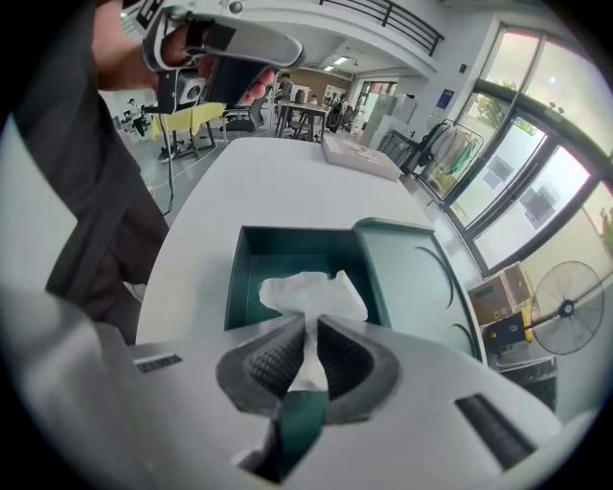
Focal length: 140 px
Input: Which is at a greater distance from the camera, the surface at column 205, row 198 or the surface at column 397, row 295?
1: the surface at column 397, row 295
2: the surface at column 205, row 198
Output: 2
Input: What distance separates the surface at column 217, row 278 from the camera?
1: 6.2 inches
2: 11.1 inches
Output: 1
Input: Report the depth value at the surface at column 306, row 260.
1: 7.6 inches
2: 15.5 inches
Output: 1
